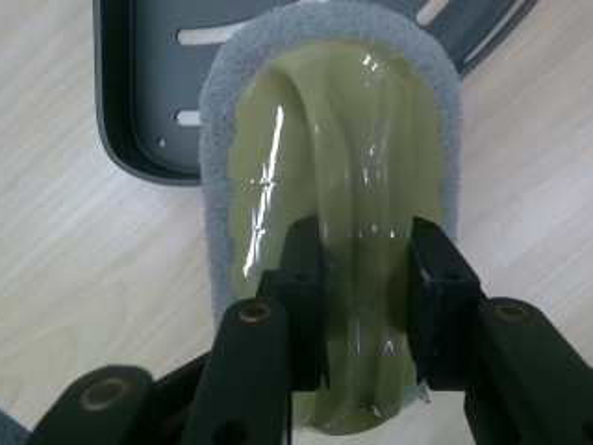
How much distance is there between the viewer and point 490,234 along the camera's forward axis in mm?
237

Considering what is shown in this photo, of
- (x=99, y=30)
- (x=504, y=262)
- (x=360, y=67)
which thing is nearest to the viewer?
(x=360, y=67)

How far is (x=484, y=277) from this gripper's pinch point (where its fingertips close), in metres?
0.167

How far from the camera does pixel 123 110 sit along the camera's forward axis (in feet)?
0.660

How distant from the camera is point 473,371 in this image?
0.073 metres

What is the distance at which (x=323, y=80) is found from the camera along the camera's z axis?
8.2 cm

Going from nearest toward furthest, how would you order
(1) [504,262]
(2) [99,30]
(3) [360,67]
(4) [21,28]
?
1. (3) [360,67]
2. (2) [99,30]
3. (4) [21,28]
4. (1) [504,262]

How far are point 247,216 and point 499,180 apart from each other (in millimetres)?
188

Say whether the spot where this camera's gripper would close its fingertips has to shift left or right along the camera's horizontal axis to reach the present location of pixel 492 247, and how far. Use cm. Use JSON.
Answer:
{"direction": "right", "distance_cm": 10.3}

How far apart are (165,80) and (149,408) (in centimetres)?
18.9

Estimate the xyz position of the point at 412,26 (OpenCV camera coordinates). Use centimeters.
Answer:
(2.8, -4.7, 9.4)

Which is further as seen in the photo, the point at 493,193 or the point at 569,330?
the point at 569,330

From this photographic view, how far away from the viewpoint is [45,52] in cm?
20.9

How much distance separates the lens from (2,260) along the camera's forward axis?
0.234 m

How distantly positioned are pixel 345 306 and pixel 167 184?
0.124m

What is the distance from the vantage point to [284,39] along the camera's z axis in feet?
0.307

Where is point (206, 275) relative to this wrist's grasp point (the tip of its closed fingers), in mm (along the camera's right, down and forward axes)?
(-69, 23, 126)

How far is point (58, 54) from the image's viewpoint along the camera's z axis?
0.688 ft

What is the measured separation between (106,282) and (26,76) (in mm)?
115

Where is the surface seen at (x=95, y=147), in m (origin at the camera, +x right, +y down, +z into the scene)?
(-0.107, -0.040, 0.221)

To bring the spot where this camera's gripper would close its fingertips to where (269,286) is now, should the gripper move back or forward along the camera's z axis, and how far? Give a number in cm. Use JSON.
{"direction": "back", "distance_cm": 2.9}

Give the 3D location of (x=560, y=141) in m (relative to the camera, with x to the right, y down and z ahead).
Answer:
(0.154, -0.047, 0.224)

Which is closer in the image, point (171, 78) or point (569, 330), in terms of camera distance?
point (171, 78)

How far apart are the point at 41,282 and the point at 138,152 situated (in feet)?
0.326

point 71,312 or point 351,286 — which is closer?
point 351,286

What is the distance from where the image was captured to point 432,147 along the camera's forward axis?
0.311 feet

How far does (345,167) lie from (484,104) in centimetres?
17.5
